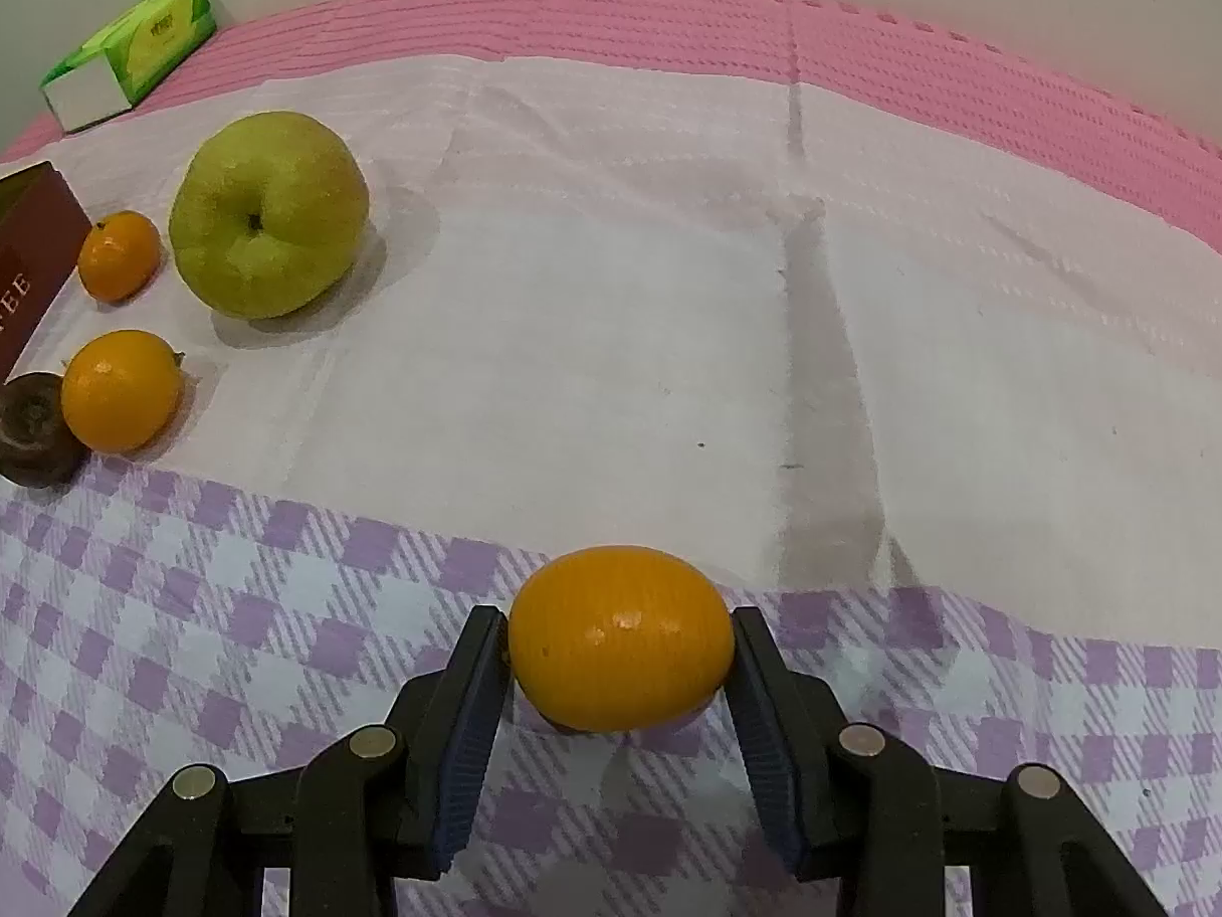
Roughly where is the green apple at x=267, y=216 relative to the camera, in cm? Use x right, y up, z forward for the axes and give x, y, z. (-9.5, 6.9, 14.2)
